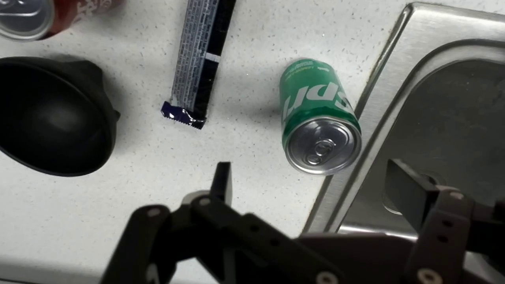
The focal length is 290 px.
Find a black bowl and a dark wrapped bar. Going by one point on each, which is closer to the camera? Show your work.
Black bowl: pixel (51, 118), depth ≈ 29.1 cm
Dark wrapped bar: pixel (197, 62), depth ≈ 26.0 cm
Depths: 26.0 < 29.1
Answer: dark wrapped bar
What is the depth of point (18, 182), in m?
0.39
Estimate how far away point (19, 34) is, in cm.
17.2
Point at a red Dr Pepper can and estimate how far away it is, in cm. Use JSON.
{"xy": [75, 17], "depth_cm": 18.5}
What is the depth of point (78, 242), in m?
0.45
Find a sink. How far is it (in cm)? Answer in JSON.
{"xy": [453, 102], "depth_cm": 28.4}
